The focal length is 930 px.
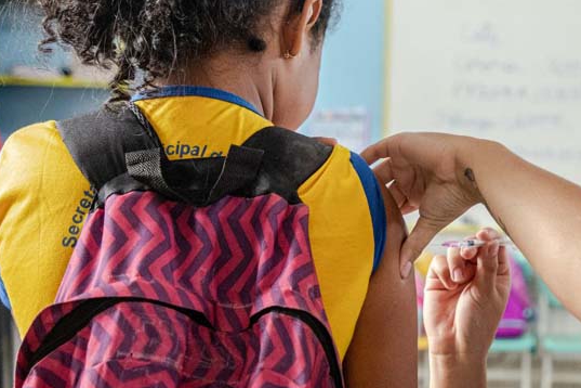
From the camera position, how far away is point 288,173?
845mm

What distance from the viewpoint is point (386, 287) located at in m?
0.91

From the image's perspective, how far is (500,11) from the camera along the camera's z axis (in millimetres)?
4541

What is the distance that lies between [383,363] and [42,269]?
0.34m

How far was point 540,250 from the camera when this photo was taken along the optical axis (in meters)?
0.81

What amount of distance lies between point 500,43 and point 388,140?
145 inches

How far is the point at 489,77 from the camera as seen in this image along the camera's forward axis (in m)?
4.54

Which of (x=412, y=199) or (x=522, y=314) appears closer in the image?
(x=412, y=199)

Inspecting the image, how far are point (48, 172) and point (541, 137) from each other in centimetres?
394

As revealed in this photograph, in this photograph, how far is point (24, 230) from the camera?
867 mm

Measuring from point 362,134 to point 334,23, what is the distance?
361cm

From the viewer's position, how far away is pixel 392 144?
1.02 metres

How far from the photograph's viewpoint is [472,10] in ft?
14.9

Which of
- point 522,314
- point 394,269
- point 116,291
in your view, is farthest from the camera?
point 522,314

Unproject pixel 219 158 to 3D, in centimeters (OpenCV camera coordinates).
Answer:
(-6, -3, 85)

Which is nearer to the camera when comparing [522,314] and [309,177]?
[309,177]

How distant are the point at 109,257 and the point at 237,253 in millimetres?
107

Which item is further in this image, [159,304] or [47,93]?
[47,93]

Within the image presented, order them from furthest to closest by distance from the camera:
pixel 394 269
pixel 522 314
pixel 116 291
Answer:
pixel 522 314 > pixel 394 269 > pixel 116 291

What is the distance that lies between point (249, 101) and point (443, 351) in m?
0.43

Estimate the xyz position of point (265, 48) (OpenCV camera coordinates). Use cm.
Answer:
(-3, -15, 96)

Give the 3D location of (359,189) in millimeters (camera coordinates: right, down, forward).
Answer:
(66, -5, 875)

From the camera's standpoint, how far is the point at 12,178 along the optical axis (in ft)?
2.89
